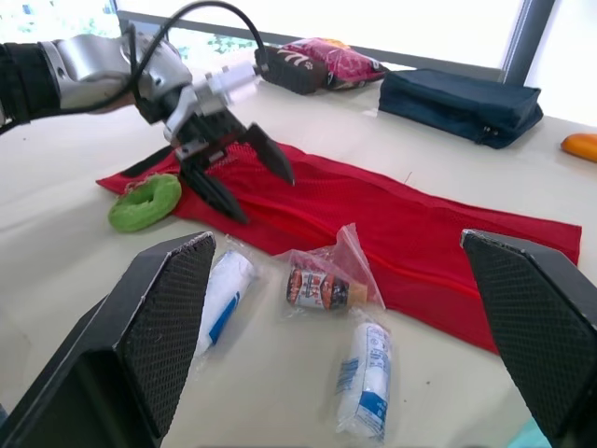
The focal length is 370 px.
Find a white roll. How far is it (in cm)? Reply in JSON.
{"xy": [364, 382], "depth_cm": 21.6}
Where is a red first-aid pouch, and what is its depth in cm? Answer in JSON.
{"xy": [409, 229], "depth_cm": 35.5}
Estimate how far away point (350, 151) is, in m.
0.50
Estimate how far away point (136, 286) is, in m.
0.07
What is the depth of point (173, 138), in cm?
34.9
